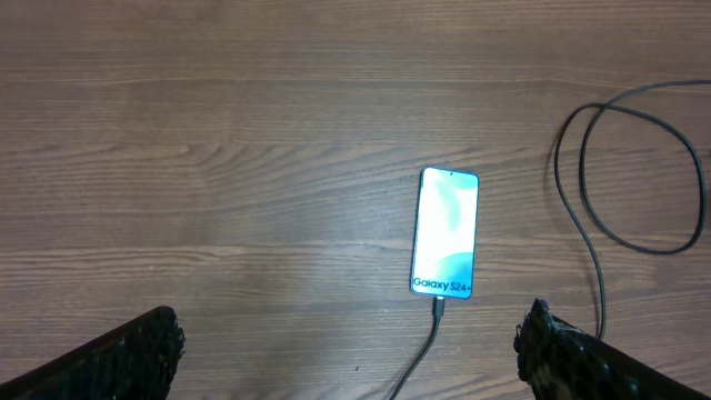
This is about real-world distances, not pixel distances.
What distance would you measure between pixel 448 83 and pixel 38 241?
53.4 cm

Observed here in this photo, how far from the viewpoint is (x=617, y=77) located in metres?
0.529

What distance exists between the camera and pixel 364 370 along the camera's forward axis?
0.413m

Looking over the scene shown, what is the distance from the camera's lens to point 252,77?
0.466 meters

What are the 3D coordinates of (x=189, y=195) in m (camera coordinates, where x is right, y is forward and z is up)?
(-0.199, 0.429, 0.006)

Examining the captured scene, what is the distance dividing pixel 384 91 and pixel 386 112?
0.100 ft

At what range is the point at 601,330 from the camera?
1.474 feet

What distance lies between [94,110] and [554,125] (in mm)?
600

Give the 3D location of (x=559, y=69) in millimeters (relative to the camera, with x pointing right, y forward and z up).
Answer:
(295, 520, 190)

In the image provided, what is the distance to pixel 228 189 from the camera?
43.5cm

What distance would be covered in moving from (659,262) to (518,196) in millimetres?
213

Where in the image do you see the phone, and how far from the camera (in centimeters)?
(447, 232), 44.6 centimeters

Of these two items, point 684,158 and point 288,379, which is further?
point 684,158

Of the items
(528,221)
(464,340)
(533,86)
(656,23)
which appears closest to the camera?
(464,340)

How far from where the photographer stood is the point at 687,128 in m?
0.525

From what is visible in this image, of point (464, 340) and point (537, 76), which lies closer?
point (464, 340)

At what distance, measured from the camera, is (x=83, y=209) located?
0.413 m

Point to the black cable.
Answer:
(596, 256)

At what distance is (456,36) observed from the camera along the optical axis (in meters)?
0.512
